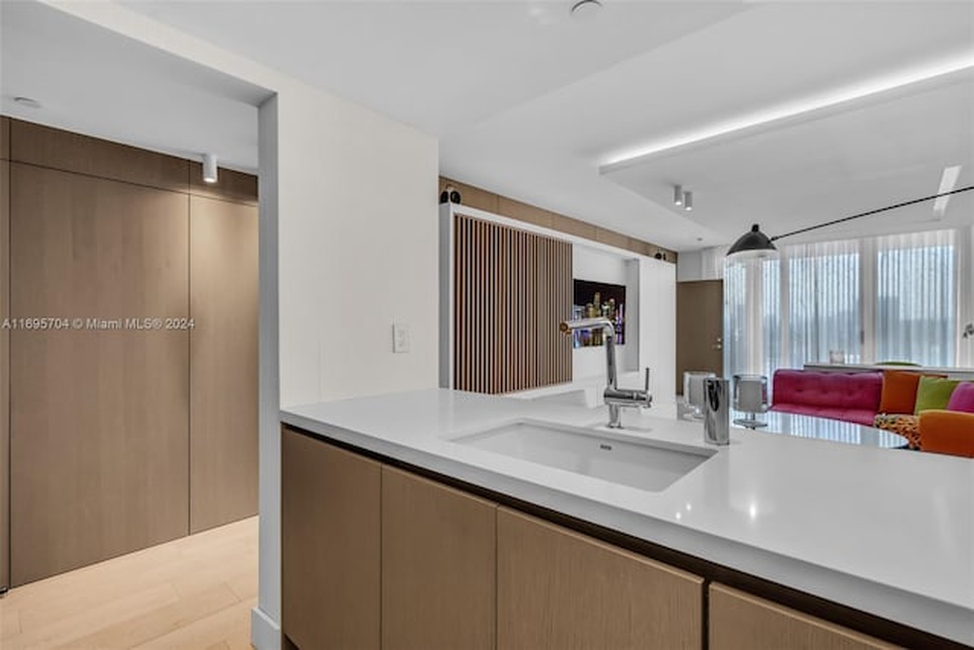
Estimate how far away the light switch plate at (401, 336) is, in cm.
218.8
